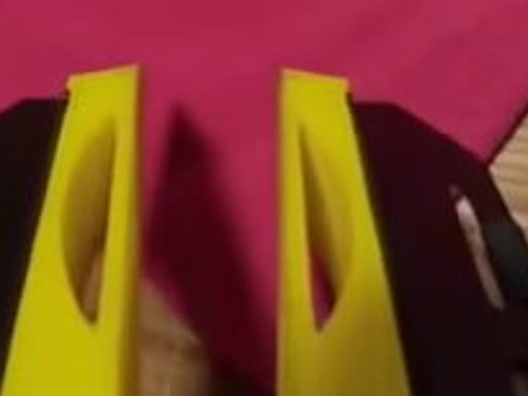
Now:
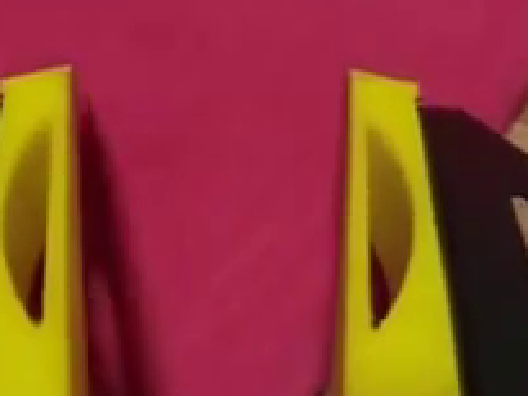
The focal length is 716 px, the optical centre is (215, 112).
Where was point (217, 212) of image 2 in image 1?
out of view
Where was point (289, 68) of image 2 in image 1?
out of view
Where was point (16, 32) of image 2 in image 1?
out of view
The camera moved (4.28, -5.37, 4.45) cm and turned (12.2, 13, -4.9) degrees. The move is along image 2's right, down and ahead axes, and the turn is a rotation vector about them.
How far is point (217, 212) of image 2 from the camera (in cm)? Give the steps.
Match in image 1: out of view, so can't triangulate
Depth ≈ 21.2 cm
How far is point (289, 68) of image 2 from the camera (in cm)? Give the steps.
Match in image 1: out of view, so can't triangulate
Depth ≈ 22.5 cm
